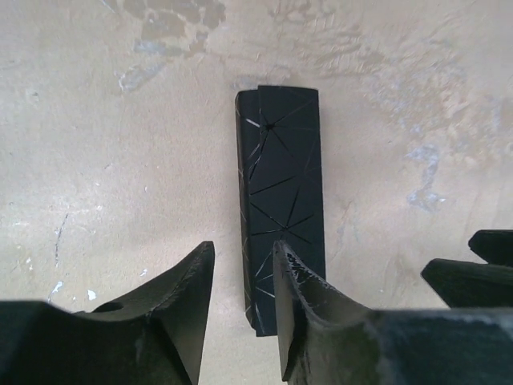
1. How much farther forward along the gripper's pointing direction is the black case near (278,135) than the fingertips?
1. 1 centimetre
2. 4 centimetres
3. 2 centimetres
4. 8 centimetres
4
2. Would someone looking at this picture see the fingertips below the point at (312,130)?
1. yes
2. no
1
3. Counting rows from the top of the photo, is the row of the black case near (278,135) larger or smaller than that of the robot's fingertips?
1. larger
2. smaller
2
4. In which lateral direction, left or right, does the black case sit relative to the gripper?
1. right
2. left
1
